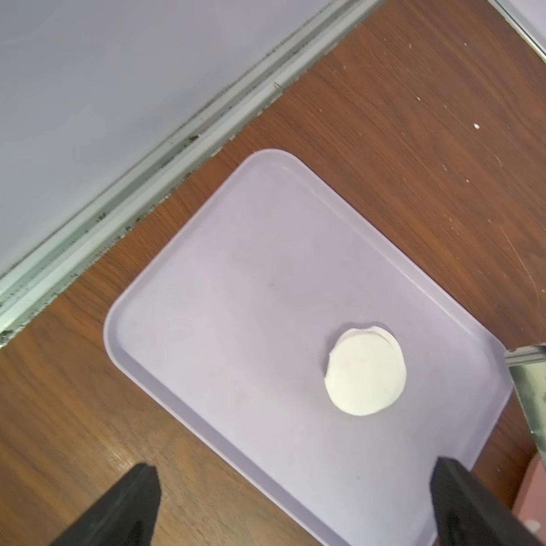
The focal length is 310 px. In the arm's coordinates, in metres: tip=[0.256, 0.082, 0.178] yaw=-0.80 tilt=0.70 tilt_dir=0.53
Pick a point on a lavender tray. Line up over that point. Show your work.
Lavender tray: at (221, 284)
Going straight down, the gripper lands at: (240, 398)
Gap right in the picture ≈ -0.020 m
Gap up in the picture ≈ 0.090 m
Picture right, in the arm's axes = (cos(yaw), sin(yaw)) = (cos(-0.80), sin(-0.80)) = (0.697, -0.717)
Picture up, in the arm's axes = (-sin(yaw), cos(yaw)) = (0.717, 0.697)
Move = gap right * picture right + gap up * picture up = -0.020 * (0.697, -0.717) + 0.090 * (0.717, 0.697) = (0.051, 0.077) m
New position = tip + move = (0.256, 0.082) + (0.051, 0.077) = (0.307, 0.159) m
Distance to move = sqrt(0.051^2 + 0.077^2) = 0.092 m
Lined up already (within 0.02 m)? 0.092 >= 0.02, so no
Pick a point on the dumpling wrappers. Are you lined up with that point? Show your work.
Dumpling wrappers: at (365, 371)
Going straight down, the gripper lands at: (240, 398)
Gap right in the picture ≈ 0.108 m
Gap up in the picture ≈ 0.021 m
Picture right, in the arm's axes = (cos(yaw), sin(yaw)) = (cos(-0.80), sin(-0.80)) = (0.697, -0.717)
Picture up, in the arm's axes = (-sin(yaw), cos(yaw)) = (0.717, 0.697)
Move = gap right * picture right + gap up * picture up = 0.108 * (0.697, -0.717) + 0.021 * (0.717, 0.697) = (0.090, -0.063) m
New position = tip + move = (0.256, 0.082) + (0.090, -0.063) = (0.346, 0.019) m
Distance to move = sqrt(0.090^2 + (-0.063)^2) = 0.110 m
Lined up (within 0.02 m)? 0.110 >= 0.02, so no
